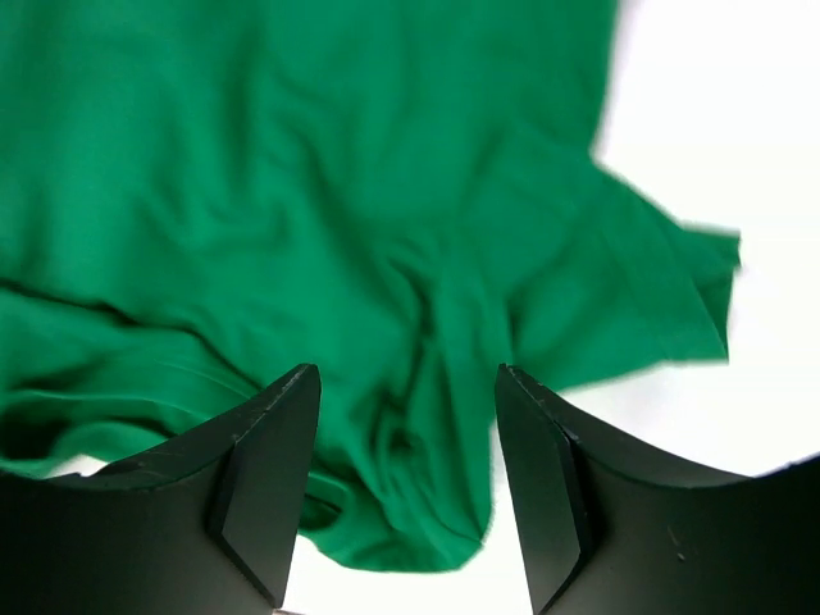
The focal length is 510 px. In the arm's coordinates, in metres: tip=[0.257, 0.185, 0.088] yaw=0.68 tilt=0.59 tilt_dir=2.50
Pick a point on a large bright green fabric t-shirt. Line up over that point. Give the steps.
Large bright green fabric t-shirt: pixel (251, 188)
Spot straight below the gripper: (435, 309)
Offset right in the picture ≈ -0.078 m
Offset up in the picture ≈ 0.050 m
Picture right, in the arm's axes = (cos(yaw), sin(yaw)) = (cos(0.68), sin(0.68)) = (0.778, 0.629)
Picture up, in the arm's axes = (-sin(yaw), cos(yaw)) = (-0.629, 0.778)
Move = offset right · picture right + offset up · picture up = -0.078 · (0.778, 0.629) + 0.050 · (-0.629, 0.778) = (-0.092, -0.010) m
Target = tip + move = (0.257, 0.185) + (-0.092, -0.010) = (0.165, 0.175) m
Distance to move = √((-0.092)² + (-0.010)²) = 0.093 m
Lined up before the move (within 0.02 m)? 0.093 ≥ 0.02, so no
